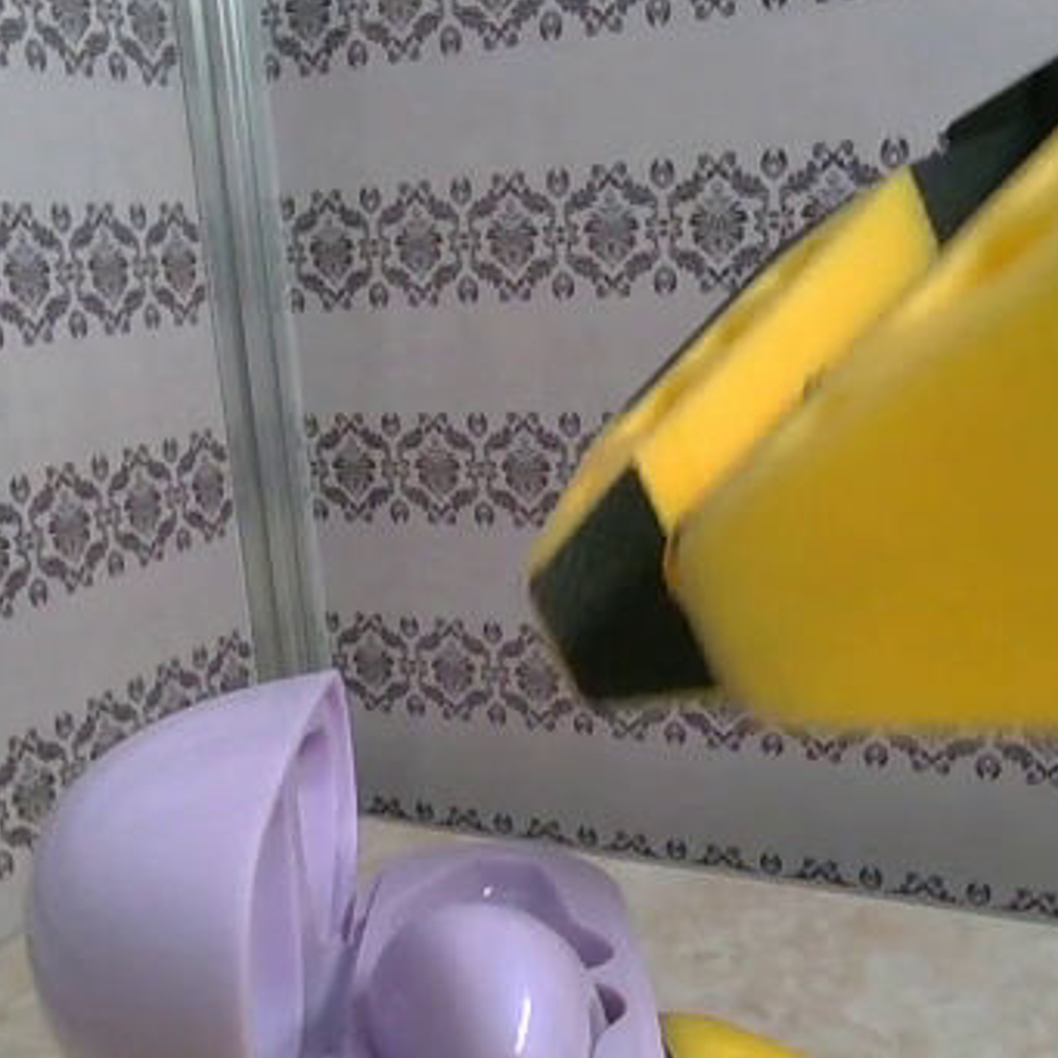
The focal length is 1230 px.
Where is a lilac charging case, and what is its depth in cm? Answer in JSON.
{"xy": [246, 1000], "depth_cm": 7.2}
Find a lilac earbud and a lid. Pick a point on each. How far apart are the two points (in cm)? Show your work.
Lilac earbud: pixel (482, 1000), depth ~ 7.6 cm
Lid: pixel (190, 882), depth ~ 7.5 cm
Difference across the image ~ 1.9 cm
Depth difference = 7.6 - 7.5 = 0.1 cm
Straight-line distance = sqrt(difference across the image**2 + depth difference**2) = sqrt(1.9**2 + 0.1**2) = 1.9 cm
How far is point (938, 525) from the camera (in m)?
0.07
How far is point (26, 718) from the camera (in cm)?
65.0
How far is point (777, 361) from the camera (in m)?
0.12
